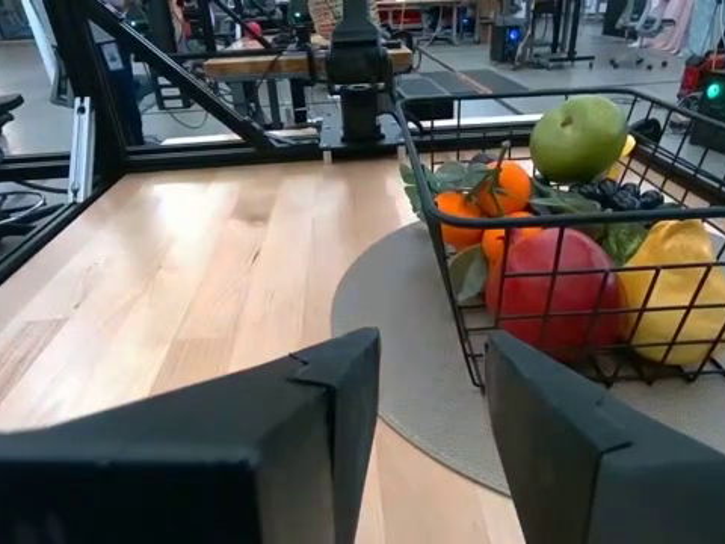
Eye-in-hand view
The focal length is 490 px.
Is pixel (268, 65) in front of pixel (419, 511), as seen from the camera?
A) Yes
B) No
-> B
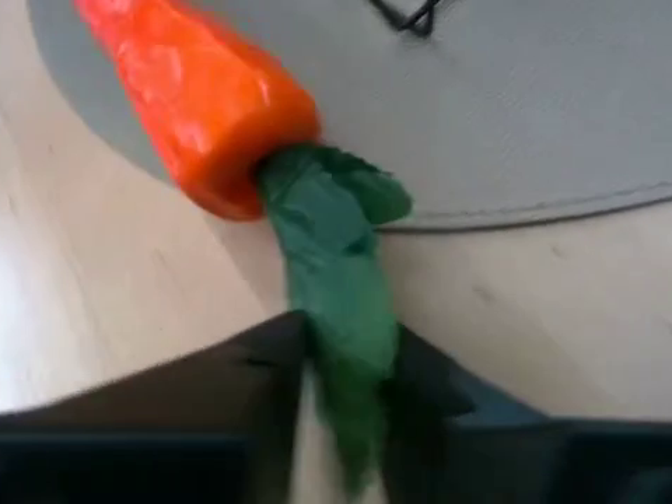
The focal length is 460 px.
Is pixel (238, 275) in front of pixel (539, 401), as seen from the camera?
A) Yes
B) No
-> B
